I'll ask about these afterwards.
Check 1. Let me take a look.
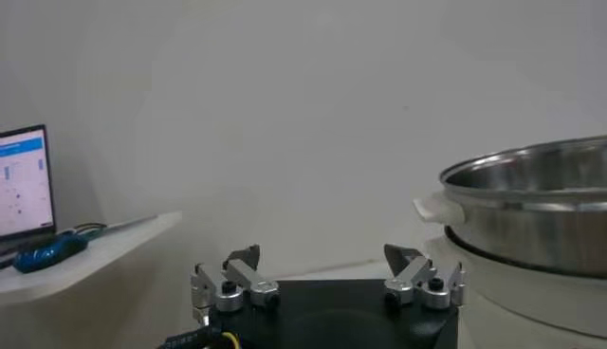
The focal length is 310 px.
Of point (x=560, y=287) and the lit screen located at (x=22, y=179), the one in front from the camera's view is point (x=560, y=287).
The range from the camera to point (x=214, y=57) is 699 mm.
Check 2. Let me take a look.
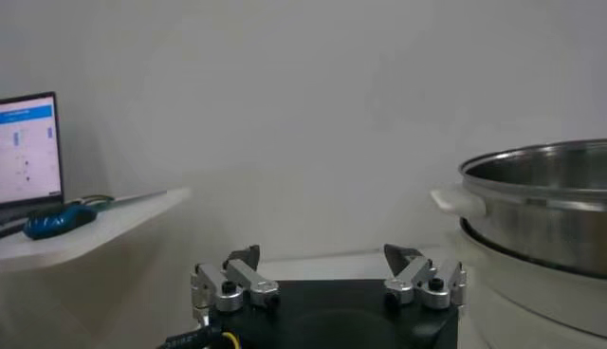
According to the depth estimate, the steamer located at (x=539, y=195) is 268 mm from the camera.
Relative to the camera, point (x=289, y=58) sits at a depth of 670 mm.
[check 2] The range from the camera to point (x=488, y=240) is 337 mm.
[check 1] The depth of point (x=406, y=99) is 664 mm.
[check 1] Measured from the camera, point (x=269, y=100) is 697 mm away.
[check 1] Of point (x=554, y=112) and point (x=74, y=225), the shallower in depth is point (x=554, y=112).
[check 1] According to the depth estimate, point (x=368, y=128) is 680 mm from the camera.
